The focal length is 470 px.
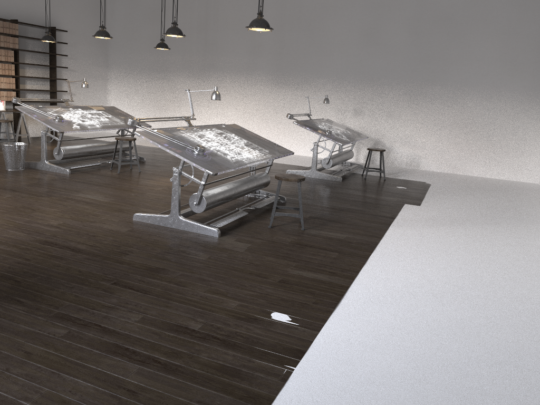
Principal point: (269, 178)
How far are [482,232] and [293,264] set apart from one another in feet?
8.38

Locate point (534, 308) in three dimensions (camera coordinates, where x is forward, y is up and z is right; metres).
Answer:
(3.25, -0.91, 1.84)

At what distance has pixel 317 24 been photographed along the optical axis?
33.1 ft

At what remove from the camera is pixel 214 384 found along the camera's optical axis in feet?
7.13

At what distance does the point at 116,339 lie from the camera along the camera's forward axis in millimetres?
2488

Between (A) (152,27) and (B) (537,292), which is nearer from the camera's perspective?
(B) (537,292)

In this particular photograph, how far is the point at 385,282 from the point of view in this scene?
139 inches

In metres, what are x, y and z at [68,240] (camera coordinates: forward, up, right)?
(3.96, -0.53, -1.71)

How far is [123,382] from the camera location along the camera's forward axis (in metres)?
2.14

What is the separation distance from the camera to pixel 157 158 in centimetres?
868

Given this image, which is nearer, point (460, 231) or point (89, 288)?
point (89, 288)

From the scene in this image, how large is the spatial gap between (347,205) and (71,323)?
4.00 m

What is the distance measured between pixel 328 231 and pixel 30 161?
4811mm

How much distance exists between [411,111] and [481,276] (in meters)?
6.28

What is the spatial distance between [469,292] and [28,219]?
3950mm

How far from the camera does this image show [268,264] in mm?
3721

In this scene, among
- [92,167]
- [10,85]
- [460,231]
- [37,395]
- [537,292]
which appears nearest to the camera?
[37,395]

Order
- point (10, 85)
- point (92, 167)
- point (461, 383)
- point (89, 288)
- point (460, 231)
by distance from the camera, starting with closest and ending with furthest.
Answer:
point (461, 383)
point (89, 288)
point (460, 231)
point (92, 167)
point (10, 85)

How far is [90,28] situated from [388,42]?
24.1ft

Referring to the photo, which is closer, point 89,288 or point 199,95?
point 89,288

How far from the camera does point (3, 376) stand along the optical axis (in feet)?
6.98

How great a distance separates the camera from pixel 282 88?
34.7 ft

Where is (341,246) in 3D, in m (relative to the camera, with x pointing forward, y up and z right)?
(4.32, -0.63, 0.66)
